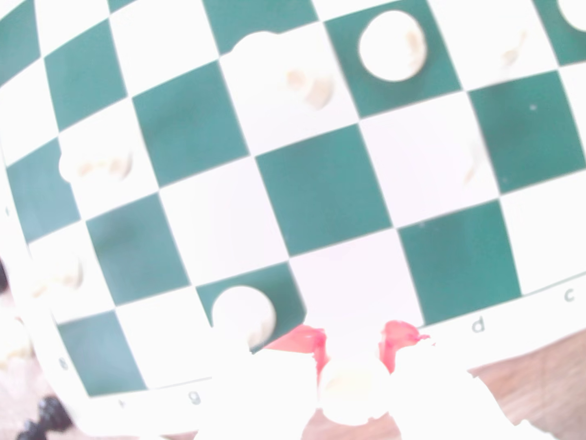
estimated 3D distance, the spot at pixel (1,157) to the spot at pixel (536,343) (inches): 9.1
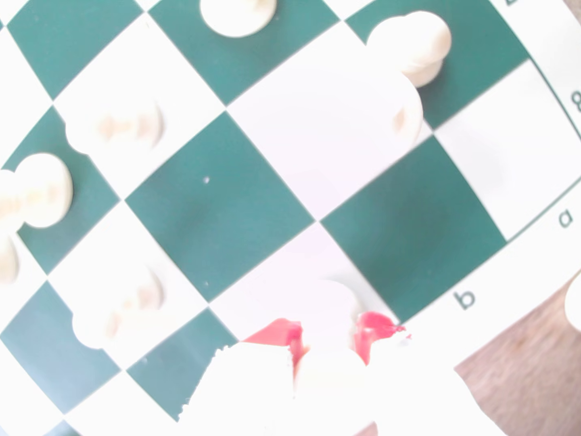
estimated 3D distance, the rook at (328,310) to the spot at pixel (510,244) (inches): 2.1
